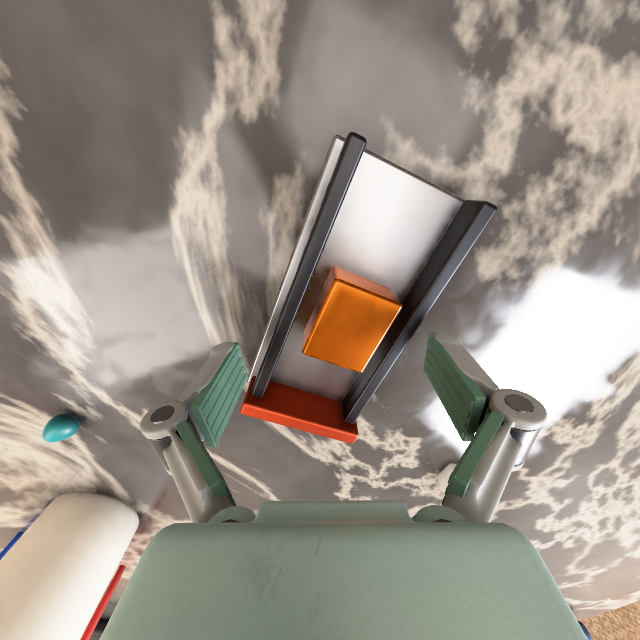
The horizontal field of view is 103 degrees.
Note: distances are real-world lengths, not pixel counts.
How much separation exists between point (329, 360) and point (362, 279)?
0.150 ft

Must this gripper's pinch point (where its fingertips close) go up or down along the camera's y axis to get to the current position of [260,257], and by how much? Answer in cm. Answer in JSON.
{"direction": "up", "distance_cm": 5.5}

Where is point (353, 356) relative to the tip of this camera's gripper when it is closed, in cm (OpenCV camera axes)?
(1.1, 0.0, -0.3)

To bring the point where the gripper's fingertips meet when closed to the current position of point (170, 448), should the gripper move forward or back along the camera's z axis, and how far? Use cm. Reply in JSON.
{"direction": "back", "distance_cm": 4.8}

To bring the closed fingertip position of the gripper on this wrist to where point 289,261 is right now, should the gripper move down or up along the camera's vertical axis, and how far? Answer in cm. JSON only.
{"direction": "up", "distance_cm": 5.0}

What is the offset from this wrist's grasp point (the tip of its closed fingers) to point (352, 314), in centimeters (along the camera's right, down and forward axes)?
(0.9, -2.1, -1.4)

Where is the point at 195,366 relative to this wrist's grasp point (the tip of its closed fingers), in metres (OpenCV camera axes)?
(-0.097, 0.015, 0.047)

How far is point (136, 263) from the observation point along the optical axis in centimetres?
14.7

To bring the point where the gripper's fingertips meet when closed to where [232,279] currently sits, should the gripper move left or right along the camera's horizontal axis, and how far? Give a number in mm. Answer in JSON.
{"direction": "left", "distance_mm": 60}

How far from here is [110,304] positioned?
15.9cm

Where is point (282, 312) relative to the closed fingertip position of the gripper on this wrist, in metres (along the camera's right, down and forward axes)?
(-0.026, -0.023, -0.007)

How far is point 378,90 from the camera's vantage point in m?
0.112

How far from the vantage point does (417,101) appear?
0.374 ft

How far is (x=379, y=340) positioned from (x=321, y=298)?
0.037m

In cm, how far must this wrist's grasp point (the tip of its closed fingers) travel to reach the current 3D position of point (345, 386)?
4.8

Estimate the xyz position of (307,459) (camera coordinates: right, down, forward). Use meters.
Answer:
(-0.011, 0.128, 0.231)

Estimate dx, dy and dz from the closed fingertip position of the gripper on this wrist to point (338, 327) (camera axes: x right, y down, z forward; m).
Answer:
(0.002, -0.015, -0.011)

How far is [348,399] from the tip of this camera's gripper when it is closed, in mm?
49

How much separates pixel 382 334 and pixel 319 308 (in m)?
0.034

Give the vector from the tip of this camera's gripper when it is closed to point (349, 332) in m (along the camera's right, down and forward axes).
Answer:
(0.008, -0.013, -0.009)
